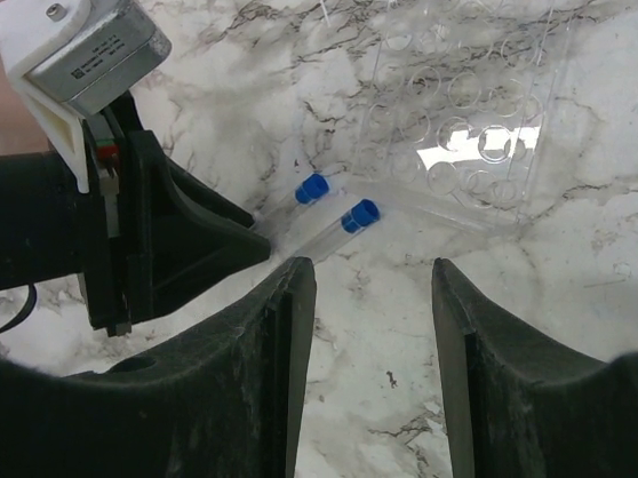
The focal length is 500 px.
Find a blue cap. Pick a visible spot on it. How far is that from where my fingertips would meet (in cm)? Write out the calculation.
Where the fingertips would meet: at (371, 269), depth ~ 14.9 cm
Blue cap: at (360, 215), depth ~ 26.3 cm
Forward = object depth - fingertip depth = 26.3 - 14.9 = 11.4 cm
Right of the fingertips ~ -1.0 cm
Down from the fingertips ~ -1.4 cm
Total distance = sqrt(forward**2 + right**2 + down**2) = sqrt(11.4**2 + (-1.0)**2 + (-1.4)**2) = 11.5 cm
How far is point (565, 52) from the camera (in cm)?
21.6
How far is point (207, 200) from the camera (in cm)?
28.2
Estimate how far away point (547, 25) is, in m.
0.221
